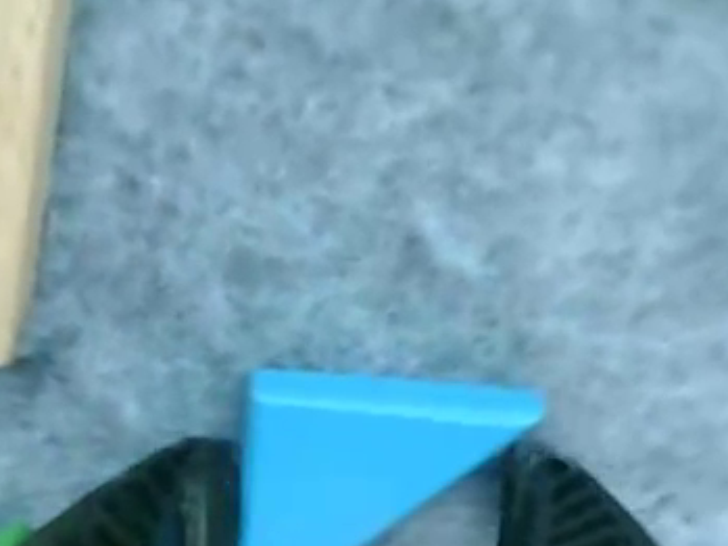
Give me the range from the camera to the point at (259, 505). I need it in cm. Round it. about 11 cm
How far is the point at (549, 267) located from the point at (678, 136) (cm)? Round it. about 2 cm
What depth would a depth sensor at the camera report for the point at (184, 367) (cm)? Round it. about 11 cm
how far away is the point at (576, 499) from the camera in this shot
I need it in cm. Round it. about 11 cm
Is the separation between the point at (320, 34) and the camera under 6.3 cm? no
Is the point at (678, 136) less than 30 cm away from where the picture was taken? yes
